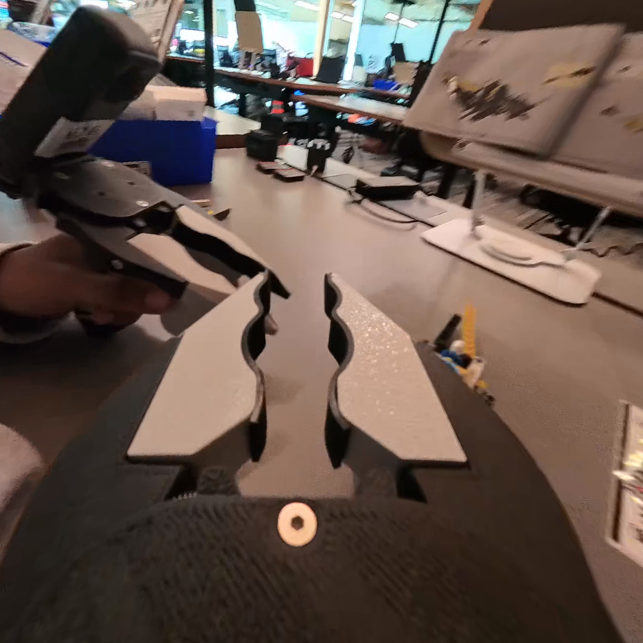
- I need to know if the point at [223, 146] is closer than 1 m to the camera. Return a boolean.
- True
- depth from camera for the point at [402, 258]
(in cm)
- 45.1 cm
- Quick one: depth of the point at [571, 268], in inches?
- 19.8 in
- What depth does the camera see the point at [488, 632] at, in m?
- 0.044 m
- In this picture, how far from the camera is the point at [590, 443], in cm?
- 25.9 cm
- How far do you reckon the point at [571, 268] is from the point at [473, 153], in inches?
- 9.7 in
